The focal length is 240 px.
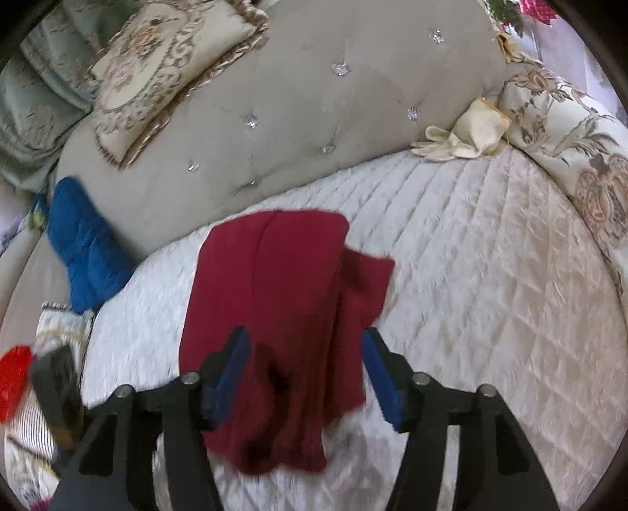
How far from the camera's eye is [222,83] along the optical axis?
0.283m

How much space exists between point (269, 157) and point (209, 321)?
0.275 m

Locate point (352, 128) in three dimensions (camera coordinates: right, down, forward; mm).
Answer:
(74, -212, 316)

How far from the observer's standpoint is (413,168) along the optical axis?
0.939 ft

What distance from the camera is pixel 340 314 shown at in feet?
0.610

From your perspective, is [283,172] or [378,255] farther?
[283,172]

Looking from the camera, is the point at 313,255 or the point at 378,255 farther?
the point at 378,255

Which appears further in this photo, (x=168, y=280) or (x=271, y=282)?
(x=168, y=280)

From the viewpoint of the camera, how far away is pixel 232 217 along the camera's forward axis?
461 mm

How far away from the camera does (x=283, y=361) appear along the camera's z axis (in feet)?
0.545

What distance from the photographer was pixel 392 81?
246 mm

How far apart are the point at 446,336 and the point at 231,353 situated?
0.156 m

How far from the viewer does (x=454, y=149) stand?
261 mm

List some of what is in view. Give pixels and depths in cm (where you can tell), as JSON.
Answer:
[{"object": "cream cloth", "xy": [467, 136], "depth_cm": 25.3}, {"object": "blue cloth", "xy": [84, 244]}, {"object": "embroidered cushion", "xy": [165, 67]}, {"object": "floral bedcover", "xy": [573, 118]}]

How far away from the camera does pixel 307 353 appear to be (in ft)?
0.547

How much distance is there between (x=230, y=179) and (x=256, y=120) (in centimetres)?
12.7

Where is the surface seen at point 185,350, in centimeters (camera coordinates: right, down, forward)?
(-13.0, 9.0, 22.9)

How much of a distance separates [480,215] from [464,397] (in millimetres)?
211
